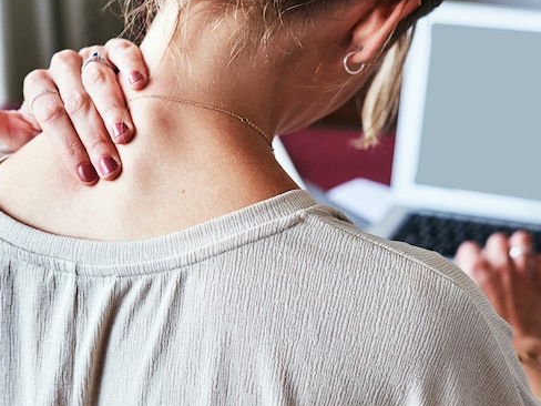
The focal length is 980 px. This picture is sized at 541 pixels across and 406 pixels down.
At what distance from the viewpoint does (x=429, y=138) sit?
1.35m

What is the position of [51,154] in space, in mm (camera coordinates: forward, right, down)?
(676, -152, -33)

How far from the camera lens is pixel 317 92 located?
0.72m

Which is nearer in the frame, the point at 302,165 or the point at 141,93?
the point at 141,93

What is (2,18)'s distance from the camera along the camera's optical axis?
207cm

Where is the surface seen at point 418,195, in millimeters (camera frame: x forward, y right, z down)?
(1357, 203, -10)

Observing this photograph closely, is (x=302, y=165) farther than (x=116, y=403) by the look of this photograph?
Yes

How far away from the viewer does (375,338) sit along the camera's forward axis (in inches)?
21.9

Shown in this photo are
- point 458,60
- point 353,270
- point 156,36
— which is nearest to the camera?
point 353,270

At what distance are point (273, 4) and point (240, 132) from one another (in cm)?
8

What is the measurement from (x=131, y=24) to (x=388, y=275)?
32 cm

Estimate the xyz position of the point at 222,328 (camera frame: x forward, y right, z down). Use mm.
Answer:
(565, -28, 73)

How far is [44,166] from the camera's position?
0.67 meters

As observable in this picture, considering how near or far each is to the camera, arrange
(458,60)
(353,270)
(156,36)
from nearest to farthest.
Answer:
1. (353,270)
2. (156,36)
3. (458,60)

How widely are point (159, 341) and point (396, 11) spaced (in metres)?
0.27

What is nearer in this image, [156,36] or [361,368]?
[361,368]

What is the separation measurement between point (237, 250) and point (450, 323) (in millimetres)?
129

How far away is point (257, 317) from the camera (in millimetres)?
560

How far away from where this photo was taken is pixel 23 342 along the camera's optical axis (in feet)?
2.13

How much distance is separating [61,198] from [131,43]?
0.13 m

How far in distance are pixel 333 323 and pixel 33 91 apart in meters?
0.33

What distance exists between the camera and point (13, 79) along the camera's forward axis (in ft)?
7.07

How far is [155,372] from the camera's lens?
592mm
